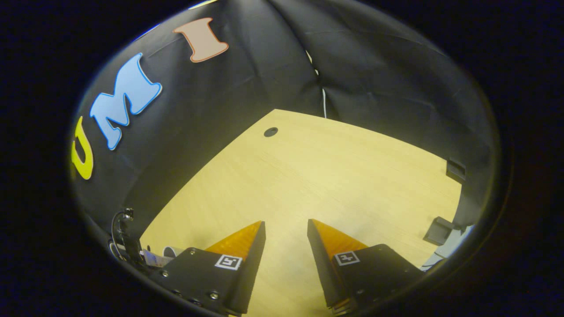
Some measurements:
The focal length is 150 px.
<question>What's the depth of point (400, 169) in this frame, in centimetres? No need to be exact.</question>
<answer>Roughly 25 centimetres from the viewpoint.</answer>
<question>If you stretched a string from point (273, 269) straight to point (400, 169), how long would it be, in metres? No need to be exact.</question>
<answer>Roughly 0.37 metres.</answer>
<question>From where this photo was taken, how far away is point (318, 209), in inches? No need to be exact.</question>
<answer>It's 11 inches away.</answer>
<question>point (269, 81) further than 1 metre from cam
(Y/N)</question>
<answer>N</answer>
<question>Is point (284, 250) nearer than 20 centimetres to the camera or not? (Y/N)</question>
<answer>N</answer>
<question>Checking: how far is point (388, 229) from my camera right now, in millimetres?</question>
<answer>Estimated at 193 millimetres.</answer>
